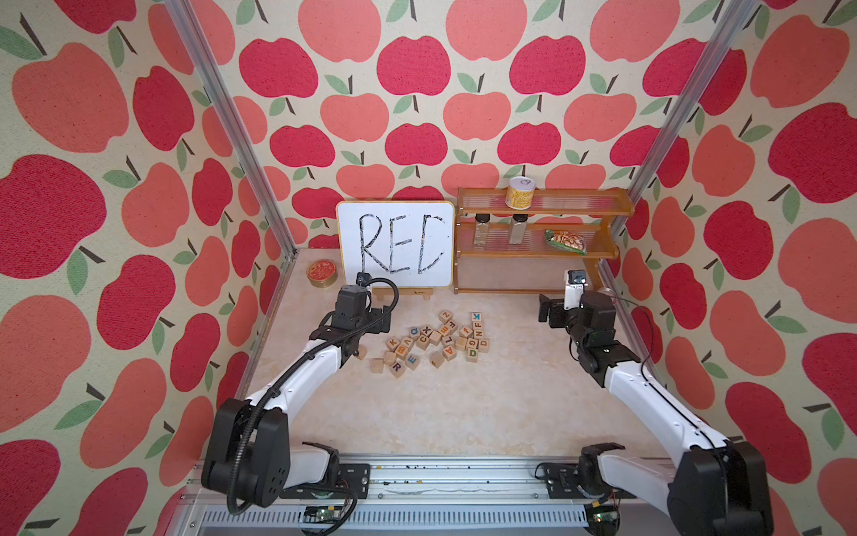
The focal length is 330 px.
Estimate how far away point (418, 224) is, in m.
0.970
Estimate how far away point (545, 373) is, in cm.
93.5
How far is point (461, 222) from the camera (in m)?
1.055
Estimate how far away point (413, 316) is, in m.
1.044
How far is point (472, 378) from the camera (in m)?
0.916
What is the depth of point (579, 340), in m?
0.671
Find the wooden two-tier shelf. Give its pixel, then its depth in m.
(561, 244), 0.972 m
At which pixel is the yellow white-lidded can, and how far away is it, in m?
(517, 198), 0.903 m
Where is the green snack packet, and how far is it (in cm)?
(574, 242), 96.2 cm
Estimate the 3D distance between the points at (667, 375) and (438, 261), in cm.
73.5
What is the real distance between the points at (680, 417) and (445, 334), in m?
0.592
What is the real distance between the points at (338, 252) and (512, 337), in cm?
59.2
